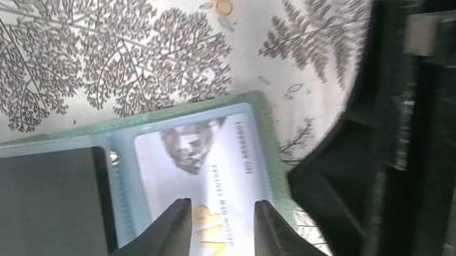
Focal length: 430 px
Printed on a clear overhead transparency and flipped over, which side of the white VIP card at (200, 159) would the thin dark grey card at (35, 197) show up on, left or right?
Right.

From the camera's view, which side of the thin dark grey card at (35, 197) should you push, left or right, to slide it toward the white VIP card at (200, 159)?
Left.

